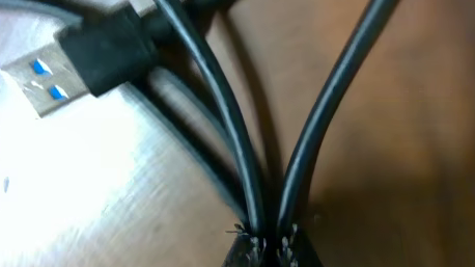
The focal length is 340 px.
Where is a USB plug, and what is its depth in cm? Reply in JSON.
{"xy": [50, 81], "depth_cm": 8.5}
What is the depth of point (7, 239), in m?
0.105
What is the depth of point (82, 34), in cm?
8.0
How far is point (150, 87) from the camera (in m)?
0.089
